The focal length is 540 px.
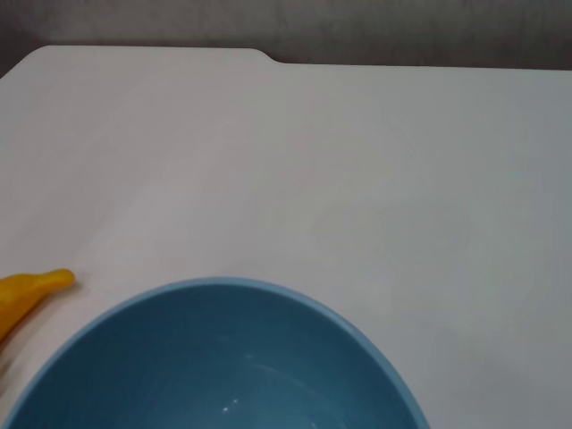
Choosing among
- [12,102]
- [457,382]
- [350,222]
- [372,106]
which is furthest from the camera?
[12,102]

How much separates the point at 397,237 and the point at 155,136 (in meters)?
0.267

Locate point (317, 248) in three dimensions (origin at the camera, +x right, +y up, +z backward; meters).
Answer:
(0.018, -0.024, -0.389)

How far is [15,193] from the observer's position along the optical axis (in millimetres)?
515

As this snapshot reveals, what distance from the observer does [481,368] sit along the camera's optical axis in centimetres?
30.7

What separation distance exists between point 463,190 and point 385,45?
203mm

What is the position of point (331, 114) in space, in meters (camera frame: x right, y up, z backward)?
(0.035, 0.091, -0.485)

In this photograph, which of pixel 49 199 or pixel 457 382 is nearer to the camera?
pixel 457 382

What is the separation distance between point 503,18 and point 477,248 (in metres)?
0.221

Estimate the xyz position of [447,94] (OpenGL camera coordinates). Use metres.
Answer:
(0.132, 0.104, -0.465)

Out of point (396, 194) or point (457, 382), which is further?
point (396, 194)

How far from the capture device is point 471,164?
407 mm

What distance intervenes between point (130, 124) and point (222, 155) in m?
0.124

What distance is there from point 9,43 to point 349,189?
0.587m

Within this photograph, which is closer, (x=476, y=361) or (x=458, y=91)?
(x=476, y=361)

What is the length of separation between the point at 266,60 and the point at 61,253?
0.917ft

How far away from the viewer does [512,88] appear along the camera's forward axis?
44.9 cm

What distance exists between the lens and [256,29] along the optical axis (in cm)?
57.2

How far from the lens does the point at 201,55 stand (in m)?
0.605

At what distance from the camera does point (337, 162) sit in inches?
17.44

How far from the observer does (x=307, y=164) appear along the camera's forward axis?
450 mm

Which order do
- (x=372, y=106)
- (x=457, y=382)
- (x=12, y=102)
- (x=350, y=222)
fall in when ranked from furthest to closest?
1. (x=12, y=102)
2. (x=372, y=106)
3. (x=350, y=222)
4. (x=457, y=382)

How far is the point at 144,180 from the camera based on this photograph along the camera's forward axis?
48.5cm
